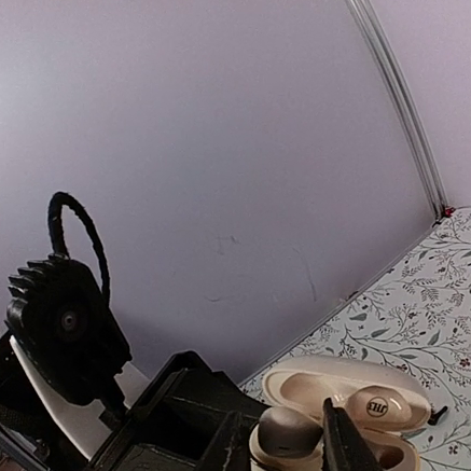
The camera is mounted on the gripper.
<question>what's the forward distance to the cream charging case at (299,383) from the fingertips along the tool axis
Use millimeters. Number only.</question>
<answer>15</answer>
